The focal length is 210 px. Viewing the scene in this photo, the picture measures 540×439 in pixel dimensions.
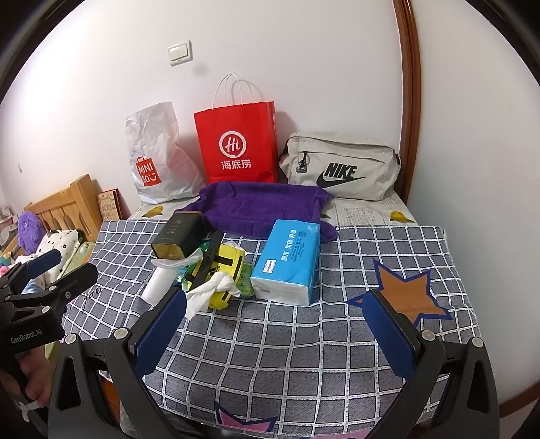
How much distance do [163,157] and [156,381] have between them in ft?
1.837

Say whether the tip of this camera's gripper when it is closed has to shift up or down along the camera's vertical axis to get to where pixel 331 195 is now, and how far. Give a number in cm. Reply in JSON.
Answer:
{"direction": "up", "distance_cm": 13.7}

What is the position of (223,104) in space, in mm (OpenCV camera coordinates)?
(-176, -431, 608)

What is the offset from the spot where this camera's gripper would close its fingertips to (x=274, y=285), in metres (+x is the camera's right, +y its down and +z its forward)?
(-0.001, 0.046, 0.170)

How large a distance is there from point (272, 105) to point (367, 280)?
1.834 ft

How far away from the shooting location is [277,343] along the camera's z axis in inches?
10.46

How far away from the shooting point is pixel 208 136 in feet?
1.858

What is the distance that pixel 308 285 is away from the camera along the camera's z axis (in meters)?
0.287

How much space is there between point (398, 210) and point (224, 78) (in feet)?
2.291

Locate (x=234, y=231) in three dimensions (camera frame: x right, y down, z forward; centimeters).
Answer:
(-9.2, 0.5, 47.0)

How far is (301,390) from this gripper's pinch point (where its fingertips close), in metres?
0.177

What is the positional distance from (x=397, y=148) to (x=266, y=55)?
580 millimetres

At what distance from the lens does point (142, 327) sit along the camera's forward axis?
66 mm

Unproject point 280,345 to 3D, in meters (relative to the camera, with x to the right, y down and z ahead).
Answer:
(0.008, 0.164, 0.261)

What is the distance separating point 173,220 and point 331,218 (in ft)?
1.249

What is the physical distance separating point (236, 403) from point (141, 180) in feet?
2.200

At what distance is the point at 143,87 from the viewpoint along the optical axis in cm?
54.3

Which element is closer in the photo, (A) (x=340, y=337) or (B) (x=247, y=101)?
(A) (x=340, y=337)

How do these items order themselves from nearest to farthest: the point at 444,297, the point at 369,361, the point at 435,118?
1. the point at 369,361
2. the point at 444,297
3. the point at 435,118

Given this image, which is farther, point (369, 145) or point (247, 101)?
point (247, 101)

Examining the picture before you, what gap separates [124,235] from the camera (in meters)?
0.496

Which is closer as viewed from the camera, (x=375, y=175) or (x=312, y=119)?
(x=375, y=175)

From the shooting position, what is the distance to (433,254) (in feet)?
1.197

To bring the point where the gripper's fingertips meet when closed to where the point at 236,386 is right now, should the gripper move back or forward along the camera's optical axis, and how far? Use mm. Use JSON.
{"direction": "forward", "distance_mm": 76}

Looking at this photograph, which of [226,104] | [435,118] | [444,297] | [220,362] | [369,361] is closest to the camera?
[369,361]

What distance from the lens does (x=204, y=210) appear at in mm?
550

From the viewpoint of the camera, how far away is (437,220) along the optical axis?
50.8 cm
